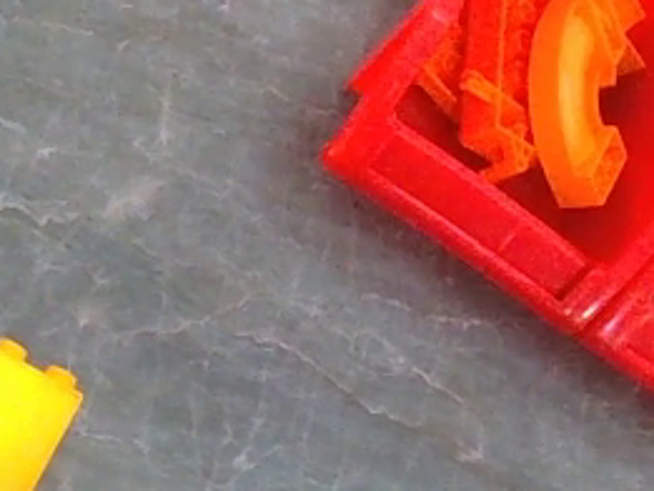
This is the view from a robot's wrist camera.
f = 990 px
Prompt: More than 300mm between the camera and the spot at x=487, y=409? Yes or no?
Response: Yes.

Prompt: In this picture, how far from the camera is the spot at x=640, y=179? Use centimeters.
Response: 37.9cm, roughly.

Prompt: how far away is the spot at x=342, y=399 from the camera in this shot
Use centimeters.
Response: Approximately 35.0cm.

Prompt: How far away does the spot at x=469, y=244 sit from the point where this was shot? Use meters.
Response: It's roughly 0.359m from the lens.

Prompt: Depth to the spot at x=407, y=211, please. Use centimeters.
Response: 35.4cm from the camera.

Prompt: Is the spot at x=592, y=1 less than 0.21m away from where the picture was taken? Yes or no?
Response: No.

